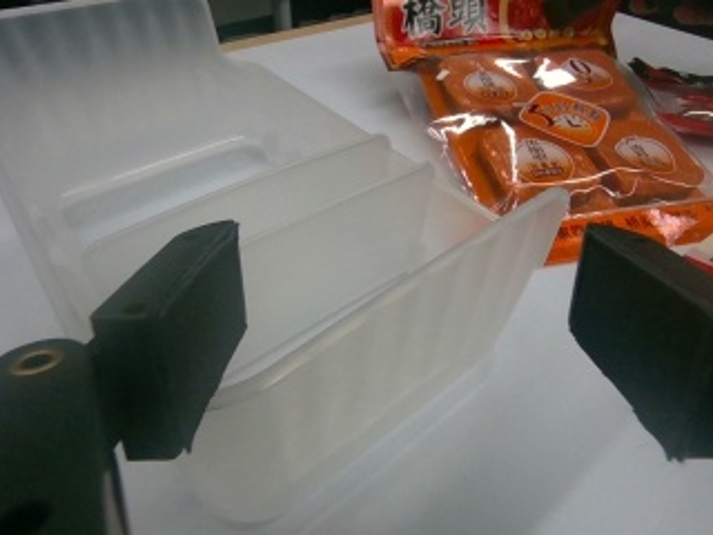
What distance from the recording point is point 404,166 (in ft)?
0.683

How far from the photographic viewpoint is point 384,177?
214 millimetres

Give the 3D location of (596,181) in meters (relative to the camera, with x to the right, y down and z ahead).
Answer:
(0.134, -0.048, 0.264)

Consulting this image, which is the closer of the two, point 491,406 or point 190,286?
point 190,286

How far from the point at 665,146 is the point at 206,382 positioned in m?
0.311

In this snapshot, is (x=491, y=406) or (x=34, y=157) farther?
(x=34, y=157)

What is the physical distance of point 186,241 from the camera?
0.314ft

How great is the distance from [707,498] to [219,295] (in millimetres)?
177

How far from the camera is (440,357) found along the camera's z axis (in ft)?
0.507

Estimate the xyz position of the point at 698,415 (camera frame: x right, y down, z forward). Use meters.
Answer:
(0.053, 0.023, 0.072)

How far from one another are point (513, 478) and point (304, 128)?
19.8cm

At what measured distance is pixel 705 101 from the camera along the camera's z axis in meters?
0.344

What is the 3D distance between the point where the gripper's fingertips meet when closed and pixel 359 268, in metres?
0.098

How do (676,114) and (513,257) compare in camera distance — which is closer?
(513,257)

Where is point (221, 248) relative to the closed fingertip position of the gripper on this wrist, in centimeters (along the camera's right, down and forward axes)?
(-3.5, 0.1, -1.3)

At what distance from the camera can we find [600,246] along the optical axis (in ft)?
0.304

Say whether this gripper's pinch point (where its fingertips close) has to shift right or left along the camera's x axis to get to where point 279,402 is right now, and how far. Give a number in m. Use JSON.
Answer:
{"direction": "left", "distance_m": 0.025}

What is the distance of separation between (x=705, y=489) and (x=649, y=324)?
12.7cm

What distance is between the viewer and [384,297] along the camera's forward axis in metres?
0.104

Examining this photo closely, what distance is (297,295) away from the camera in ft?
0.627

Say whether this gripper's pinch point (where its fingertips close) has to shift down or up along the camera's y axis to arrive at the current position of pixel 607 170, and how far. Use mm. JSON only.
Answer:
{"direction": "up", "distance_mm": 51}

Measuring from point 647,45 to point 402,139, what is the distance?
341 mm

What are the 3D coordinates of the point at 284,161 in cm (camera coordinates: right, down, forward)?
(-4.3, -6.4, 29.5)

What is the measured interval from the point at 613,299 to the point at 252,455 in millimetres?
84

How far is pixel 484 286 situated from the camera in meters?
0.140

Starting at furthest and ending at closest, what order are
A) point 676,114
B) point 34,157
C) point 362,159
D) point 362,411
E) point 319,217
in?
point 676,114 > point 34,157 > point 362,159 > point 319,217 > point 362,411

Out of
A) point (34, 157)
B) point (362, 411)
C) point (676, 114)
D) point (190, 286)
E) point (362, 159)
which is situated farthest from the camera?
point (676, 114)
